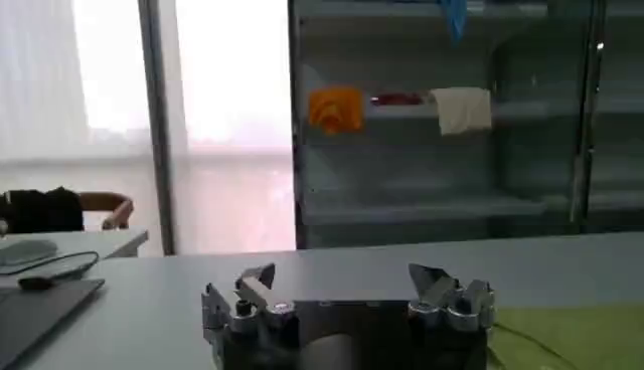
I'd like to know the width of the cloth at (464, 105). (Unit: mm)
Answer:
195 mm
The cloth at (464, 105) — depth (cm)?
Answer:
116.3 cm
